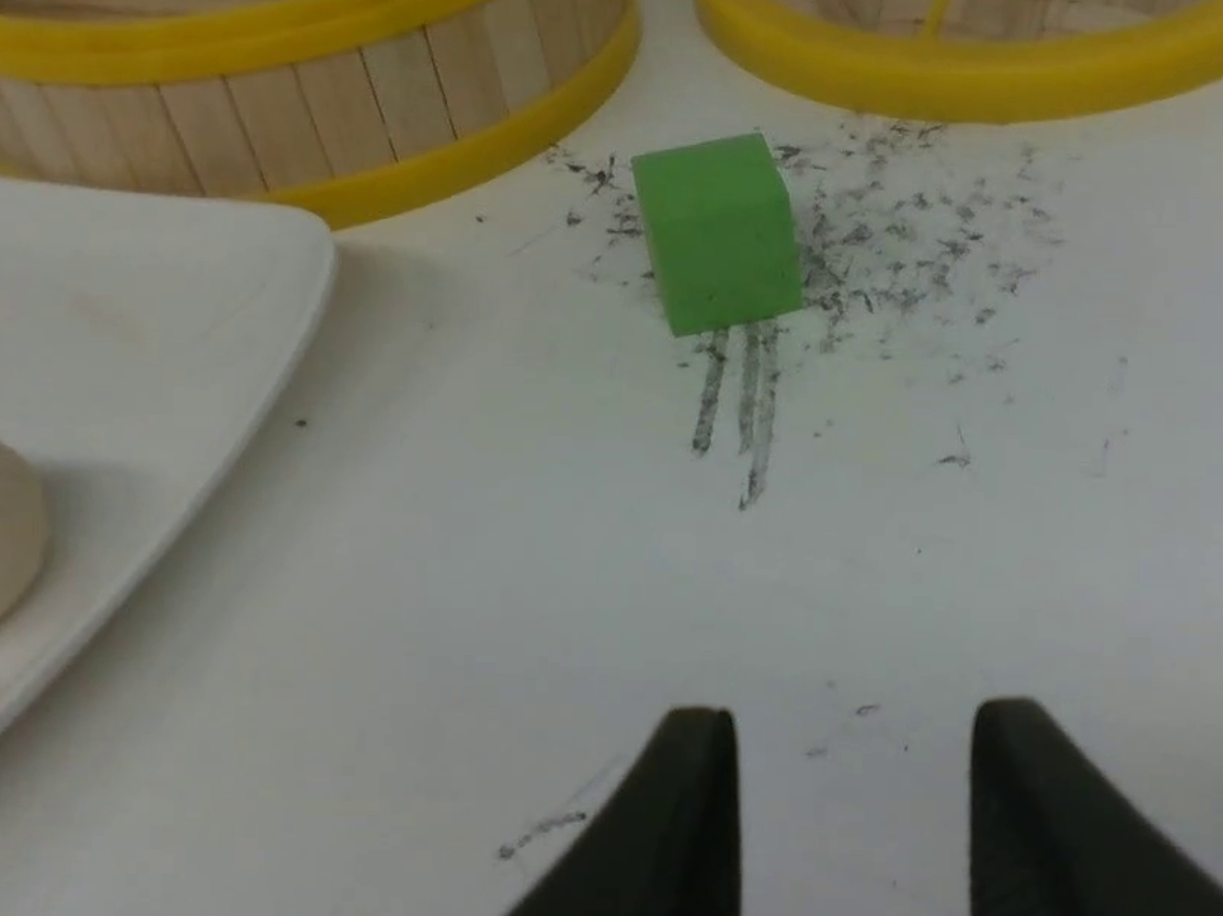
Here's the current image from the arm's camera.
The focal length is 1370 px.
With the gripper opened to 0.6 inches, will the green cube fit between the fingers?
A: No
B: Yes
A
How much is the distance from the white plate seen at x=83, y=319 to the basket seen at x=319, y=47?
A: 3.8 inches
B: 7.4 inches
A
